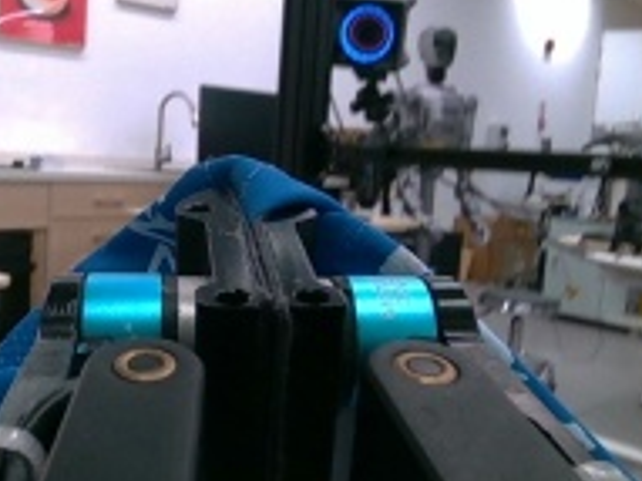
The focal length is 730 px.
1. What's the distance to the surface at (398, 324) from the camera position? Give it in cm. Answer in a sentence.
From where the picture was taken, the surface at (398, 324) is about 9.2 centimetres away.
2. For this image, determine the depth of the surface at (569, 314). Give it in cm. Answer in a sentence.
The surface at (569, 314) appears at a camera distance of 495.5 centimetres.
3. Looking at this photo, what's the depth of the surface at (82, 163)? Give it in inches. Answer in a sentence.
Along the camera's viewing axis, the surface at (82, 163) is 136.9 inches out.
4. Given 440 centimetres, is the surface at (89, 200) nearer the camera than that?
yep
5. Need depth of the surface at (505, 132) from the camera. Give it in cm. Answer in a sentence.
The surface at (505, 132) is at a depth of 643.0 centimetres.
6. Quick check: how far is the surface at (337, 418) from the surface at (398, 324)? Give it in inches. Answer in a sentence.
distance from the surface at (337, 418) to the surface at (398, 324) is roughly 0.5 inches
